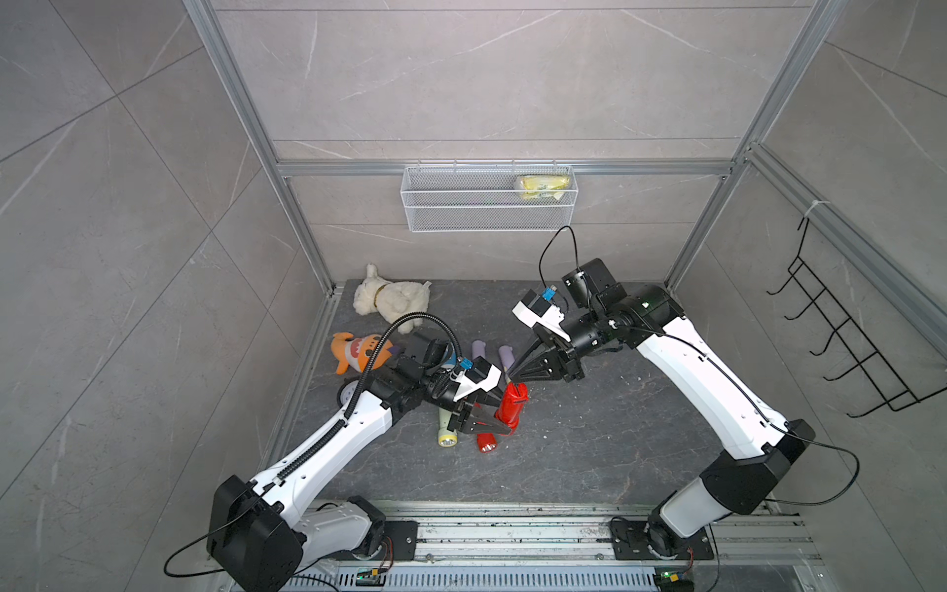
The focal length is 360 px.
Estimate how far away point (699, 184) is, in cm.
99.4
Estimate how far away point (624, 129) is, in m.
0.88
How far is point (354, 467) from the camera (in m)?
0.85
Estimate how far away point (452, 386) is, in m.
0.61
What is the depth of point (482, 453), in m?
0.86
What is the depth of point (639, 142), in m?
0.90
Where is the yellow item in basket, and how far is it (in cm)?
(535, 186), 86.4 cm
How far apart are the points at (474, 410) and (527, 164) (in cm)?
64.3
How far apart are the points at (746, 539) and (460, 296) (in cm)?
94.8
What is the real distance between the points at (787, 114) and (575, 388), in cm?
80.8
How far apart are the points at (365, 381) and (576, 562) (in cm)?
58.5
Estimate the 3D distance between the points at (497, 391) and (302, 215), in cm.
81.8
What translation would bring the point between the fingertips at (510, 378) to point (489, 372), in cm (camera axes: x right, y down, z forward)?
-3.4, -1.1, -1.4
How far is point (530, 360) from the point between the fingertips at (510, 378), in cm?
4.9
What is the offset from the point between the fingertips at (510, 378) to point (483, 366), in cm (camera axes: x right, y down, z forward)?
-4.2, -2.1, -1.2
